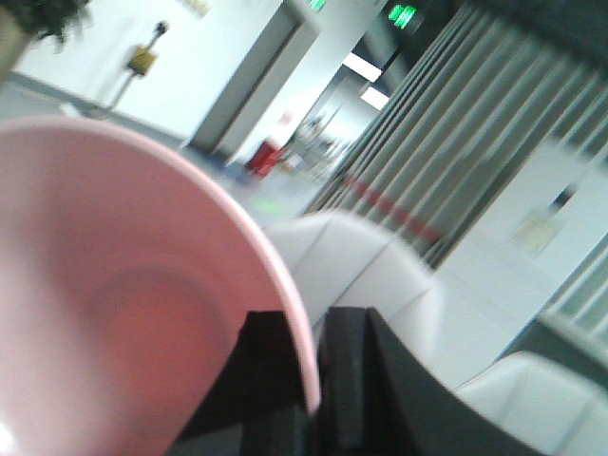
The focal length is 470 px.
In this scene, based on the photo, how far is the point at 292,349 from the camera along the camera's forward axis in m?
0.10

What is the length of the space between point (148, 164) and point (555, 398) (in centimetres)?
108.2

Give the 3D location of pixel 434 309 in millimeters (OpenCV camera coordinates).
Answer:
(299, 207, 1054)

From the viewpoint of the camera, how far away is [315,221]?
113.9 cm

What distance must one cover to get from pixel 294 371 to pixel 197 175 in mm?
47

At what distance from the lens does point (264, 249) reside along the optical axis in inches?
3.89

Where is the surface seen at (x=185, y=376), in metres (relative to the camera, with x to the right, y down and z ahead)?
(-0.039, 0.053, 0.157)

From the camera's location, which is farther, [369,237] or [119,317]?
[369,237]

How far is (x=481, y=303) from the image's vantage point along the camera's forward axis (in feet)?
8.98

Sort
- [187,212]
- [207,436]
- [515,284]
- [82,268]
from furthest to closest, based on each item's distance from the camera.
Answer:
[515,284]
[82,268]
[187,212]
[207,436]

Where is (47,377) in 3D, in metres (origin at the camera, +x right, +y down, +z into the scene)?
(-0.083, 0.052, 0.154)

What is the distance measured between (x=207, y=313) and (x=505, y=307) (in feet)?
9.28

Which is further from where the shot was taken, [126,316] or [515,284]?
[515,284]

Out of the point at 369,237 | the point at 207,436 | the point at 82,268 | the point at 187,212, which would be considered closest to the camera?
the point at 207,436

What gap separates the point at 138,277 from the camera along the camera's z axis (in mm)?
158

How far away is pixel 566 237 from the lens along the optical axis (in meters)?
2.60

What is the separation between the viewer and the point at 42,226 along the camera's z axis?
143 mm

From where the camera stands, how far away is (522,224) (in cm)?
269.6

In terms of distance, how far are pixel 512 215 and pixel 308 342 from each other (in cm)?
289.5

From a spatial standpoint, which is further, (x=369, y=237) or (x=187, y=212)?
(x=369, y=237)

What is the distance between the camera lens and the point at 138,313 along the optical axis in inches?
6.27

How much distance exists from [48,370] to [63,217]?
0.05 metres
